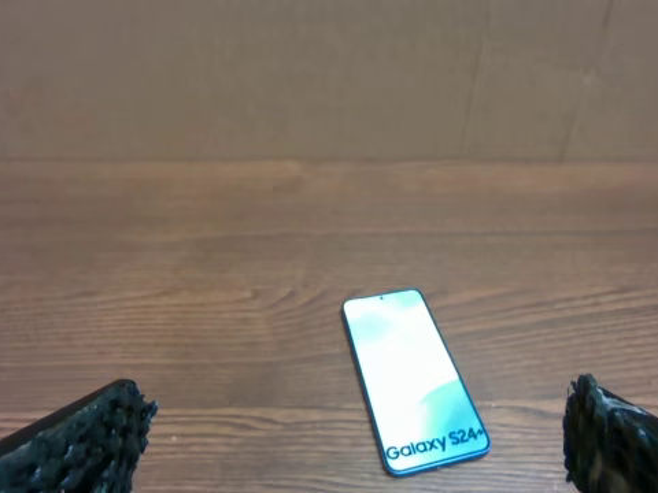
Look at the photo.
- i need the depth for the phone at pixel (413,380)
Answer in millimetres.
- Looks like 340 mm.
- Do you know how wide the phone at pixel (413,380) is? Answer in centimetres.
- Around 7.4 cm, I'd say.
